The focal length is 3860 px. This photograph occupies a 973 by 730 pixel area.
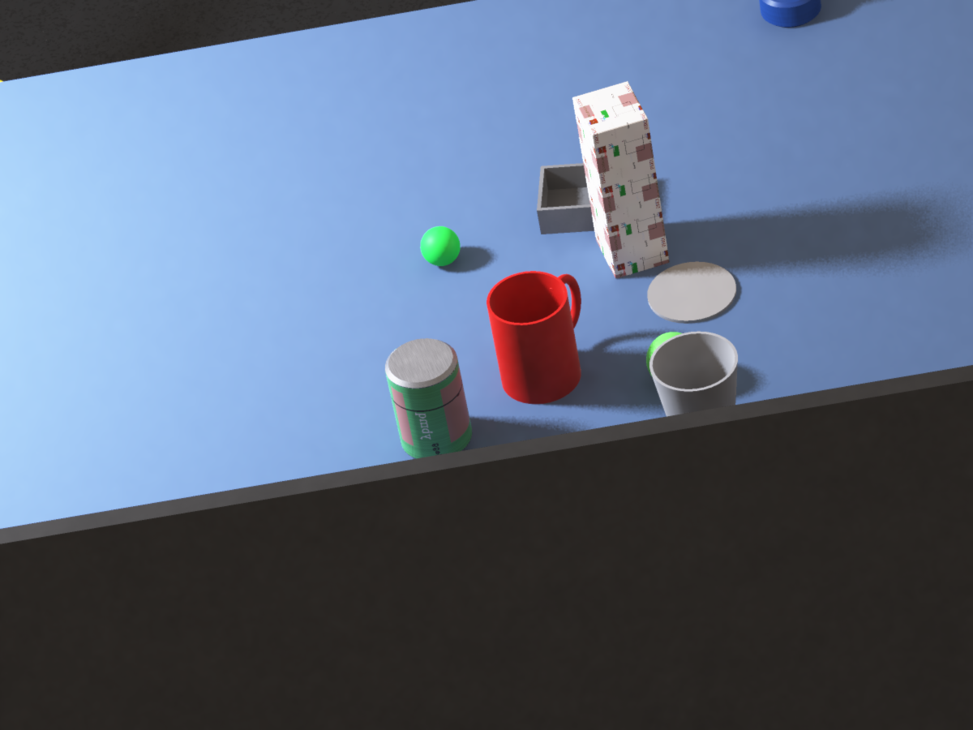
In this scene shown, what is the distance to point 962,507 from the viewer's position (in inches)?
139.09

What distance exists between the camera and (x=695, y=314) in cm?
405.0

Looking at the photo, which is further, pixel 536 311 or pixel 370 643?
pixel 536 311

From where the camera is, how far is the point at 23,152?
443.4 cm

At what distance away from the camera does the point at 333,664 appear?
3595 mm

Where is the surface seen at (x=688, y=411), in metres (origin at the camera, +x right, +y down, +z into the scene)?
(0.202, 0.046, 3.852)

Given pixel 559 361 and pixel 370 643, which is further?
pixel 559 361

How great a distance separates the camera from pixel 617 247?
409.0 centimetres

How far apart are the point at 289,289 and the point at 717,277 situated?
1.534 ft

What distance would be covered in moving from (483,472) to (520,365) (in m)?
0.514

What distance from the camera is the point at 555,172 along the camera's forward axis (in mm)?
4223

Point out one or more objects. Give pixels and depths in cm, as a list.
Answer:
- ball [440,246]: 414.5 cm
- box [621,179]: 403.4 cm

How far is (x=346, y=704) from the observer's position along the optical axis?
3.631 m

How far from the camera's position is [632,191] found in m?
4.048

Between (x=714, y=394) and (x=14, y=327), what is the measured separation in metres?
0.829

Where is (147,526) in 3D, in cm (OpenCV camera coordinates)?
(-30.4, 14.4, 345.9)

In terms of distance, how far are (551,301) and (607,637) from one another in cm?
50.6
